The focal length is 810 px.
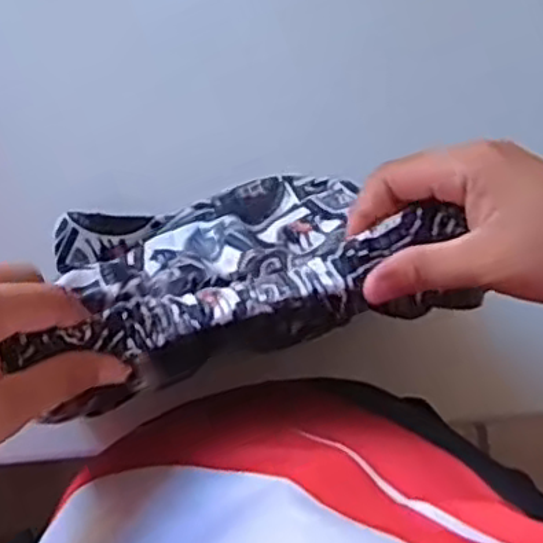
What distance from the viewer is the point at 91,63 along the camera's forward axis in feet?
2.613

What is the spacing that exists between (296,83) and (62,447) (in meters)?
0.469

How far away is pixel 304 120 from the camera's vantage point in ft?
2.878

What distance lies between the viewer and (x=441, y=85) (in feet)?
2.704

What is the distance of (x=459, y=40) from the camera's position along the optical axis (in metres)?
0.801

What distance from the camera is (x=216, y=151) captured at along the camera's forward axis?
882 mm

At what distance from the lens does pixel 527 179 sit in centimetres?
36.3

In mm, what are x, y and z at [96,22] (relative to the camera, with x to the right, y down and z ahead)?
(-177, -253, 786)

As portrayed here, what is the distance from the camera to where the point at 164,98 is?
0.848 meters

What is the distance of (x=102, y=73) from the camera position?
0.806 meters

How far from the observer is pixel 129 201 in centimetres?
85.6

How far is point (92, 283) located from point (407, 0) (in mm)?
481

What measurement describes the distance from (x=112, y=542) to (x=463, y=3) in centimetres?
62.7

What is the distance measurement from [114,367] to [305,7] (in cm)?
58.8

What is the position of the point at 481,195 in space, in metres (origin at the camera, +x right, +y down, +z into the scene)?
(0.090, -0.034, 0.363)

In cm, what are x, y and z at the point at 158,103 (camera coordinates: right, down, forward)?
(-12.2, -18.1, 84.7)
